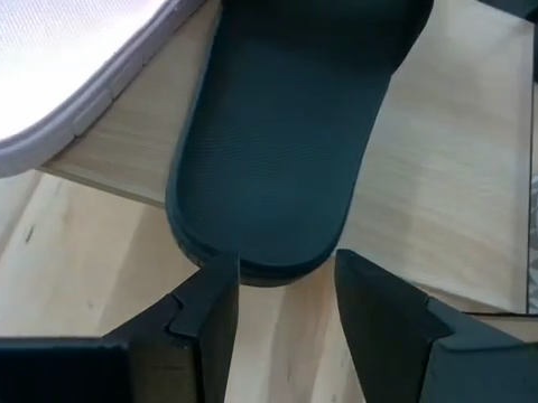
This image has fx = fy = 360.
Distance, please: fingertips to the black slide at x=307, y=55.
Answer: roughly 10.5 cm
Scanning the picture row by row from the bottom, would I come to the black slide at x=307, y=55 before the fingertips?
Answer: no
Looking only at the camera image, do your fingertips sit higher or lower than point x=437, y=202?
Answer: lower
